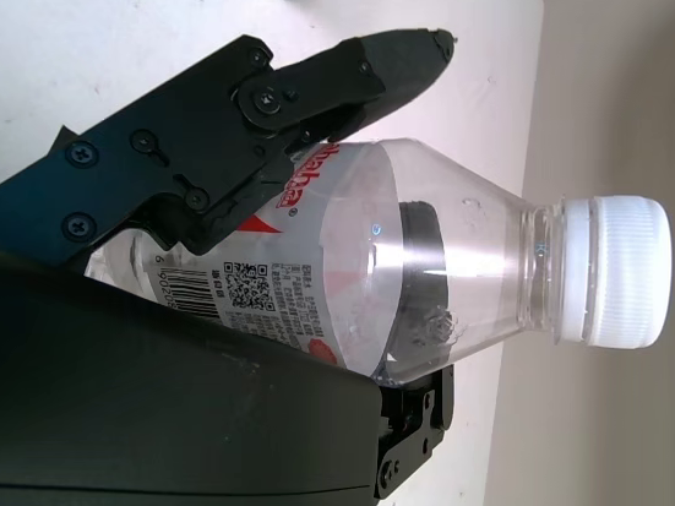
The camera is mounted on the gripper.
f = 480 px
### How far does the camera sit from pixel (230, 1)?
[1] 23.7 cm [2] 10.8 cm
[1]

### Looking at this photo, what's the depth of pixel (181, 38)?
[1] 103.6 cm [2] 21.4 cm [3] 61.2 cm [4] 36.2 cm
[2]

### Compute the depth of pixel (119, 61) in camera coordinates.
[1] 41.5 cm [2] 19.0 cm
[2]

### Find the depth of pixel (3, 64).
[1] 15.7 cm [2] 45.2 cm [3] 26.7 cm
[1]

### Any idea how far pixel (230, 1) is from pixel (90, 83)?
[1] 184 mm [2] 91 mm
[2]

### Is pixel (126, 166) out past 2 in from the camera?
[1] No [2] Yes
[2]

